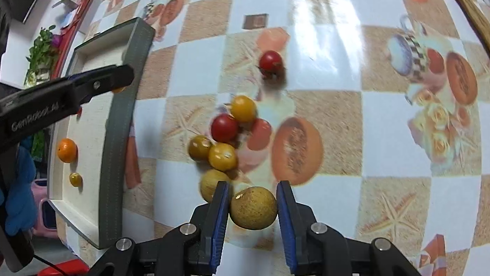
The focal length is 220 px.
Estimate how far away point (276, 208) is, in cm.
10.9
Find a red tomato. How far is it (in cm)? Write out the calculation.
Pixel: (225, 126)
Edge pixels: (224, 113), (224, 142)
Apparent size = 142 - 113 = 29 px
Actual size ≈ 2.3 cm
Distance from the camera = focal length * actual size / apparent size = 220 * 2.3 / 29 = 17.4 cm
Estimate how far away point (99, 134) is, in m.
0.246
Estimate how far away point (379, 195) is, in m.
0.137
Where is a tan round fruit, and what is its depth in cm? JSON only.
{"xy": [254, 205], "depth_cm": 10.2}
